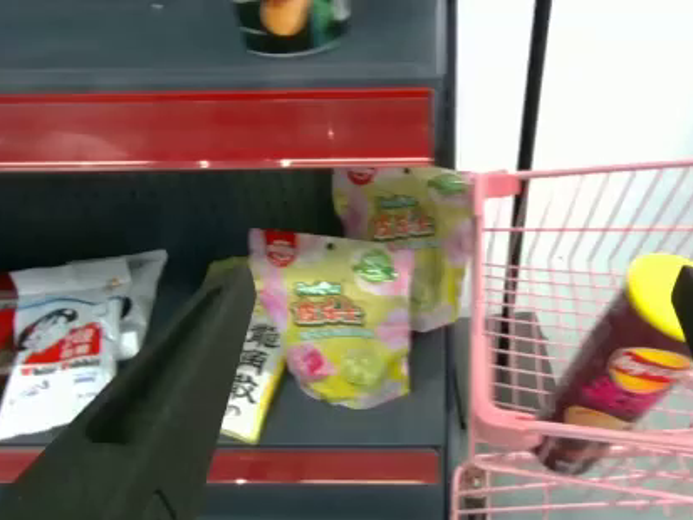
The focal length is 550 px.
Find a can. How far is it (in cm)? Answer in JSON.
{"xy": [628, 368], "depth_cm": 36.9}
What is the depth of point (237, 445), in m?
0.611
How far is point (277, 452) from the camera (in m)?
0.613
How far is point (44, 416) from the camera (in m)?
0.626
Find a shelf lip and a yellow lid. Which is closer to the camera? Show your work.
Shelf lip: pixel (333, 126), depth ≈ 29.9 cm
Yellow lid: pixel (653, 269), depth ≈ 35.0 cm
Depths: 29.9 < 35.0
Answer: shelf lip
